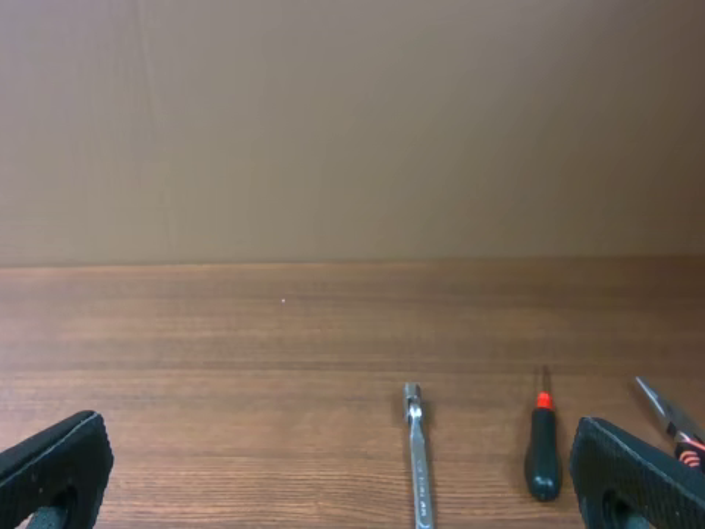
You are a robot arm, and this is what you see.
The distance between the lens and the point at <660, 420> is 36.9 cm.
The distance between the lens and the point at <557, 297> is 54.7 cm.
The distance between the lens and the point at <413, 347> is 45.8 cm.
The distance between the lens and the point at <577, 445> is 9.4 cm.
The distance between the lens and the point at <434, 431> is 35.8 cm.
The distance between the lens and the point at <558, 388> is 40.2 cm.
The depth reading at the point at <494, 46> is 53.8 cm.
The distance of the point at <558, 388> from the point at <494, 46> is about 37.5 cm.
